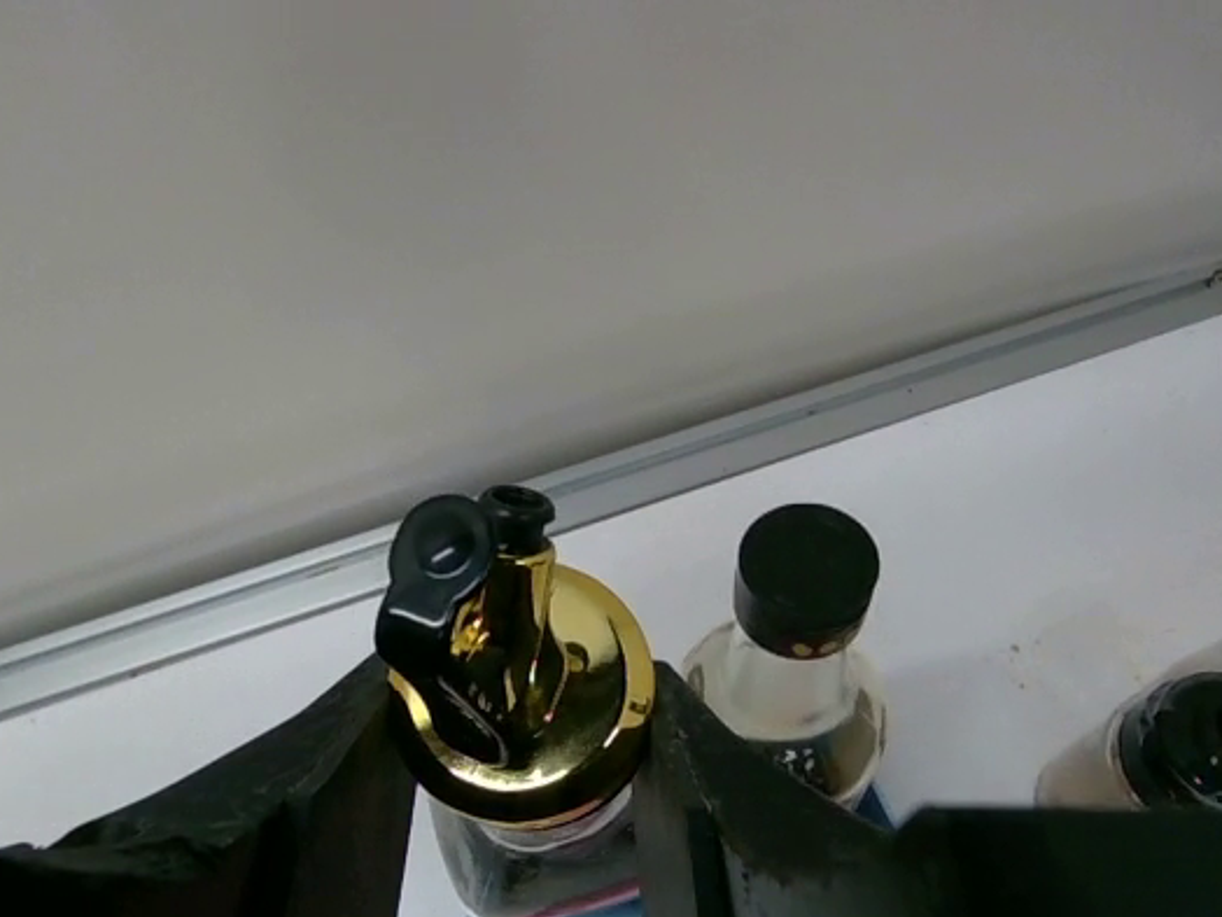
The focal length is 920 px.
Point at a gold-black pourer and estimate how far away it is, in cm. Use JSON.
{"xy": [523, 675], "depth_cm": 11.8}
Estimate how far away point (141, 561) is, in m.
0.505
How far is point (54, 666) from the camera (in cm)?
50.6
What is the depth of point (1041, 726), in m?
0.432
